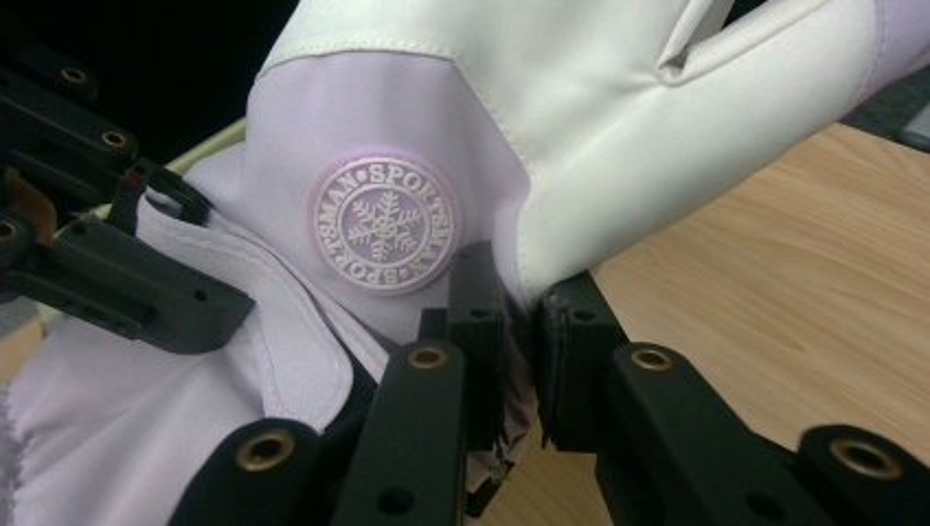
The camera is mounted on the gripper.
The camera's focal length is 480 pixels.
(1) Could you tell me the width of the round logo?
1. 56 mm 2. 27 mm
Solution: 2
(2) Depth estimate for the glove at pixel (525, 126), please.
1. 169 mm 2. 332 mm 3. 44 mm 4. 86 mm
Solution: 4
